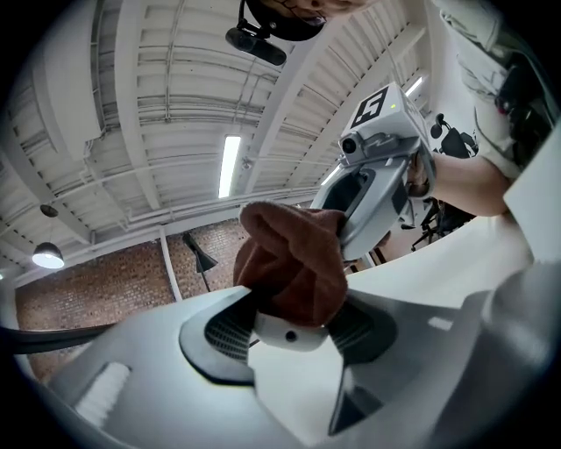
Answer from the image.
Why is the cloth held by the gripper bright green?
The cloth held by the gripper is not bright green; it is brown.
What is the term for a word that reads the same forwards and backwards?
A word that reads the same forwards and backwards is called a palindrome.
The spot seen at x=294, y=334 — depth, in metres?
0.05 m.
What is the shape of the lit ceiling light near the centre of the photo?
The lit ceiling light is a long, narrow rectangle.
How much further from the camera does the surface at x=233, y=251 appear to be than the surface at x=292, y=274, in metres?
2.62 m.
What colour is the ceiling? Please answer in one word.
White
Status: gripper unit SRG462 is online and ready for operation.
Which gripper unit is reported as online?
The gripper unit reported as online is SRG462.
